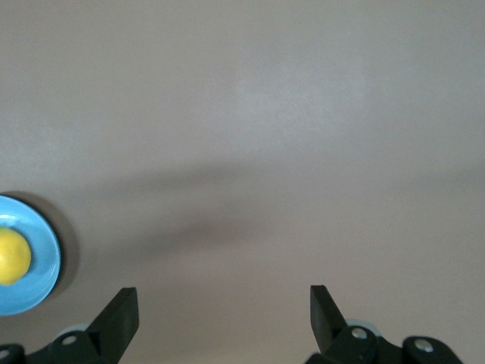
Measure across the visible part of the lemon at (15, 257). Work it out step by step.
Actual span ~ 7.6 cm
Edge pixels: (15, 231), (15, 281)
Span in pixels = 281 - 231 = 50 px
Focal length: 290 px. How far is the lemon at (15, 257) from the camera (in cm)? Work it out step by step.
Depth = focal length * actual span / span in pixels = 290 * 7.6 / 50 = 44.1 cm
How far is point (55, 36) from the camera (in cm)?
43.2
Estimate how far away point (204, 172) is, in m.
0.462
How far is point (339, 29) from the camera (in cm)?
42.8
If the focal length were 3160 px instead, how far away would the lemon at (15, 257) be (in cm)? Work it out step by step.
Depth = focal length * actual span / span in pixels = 3160 * 7.6 / 50 = 480.3 cm
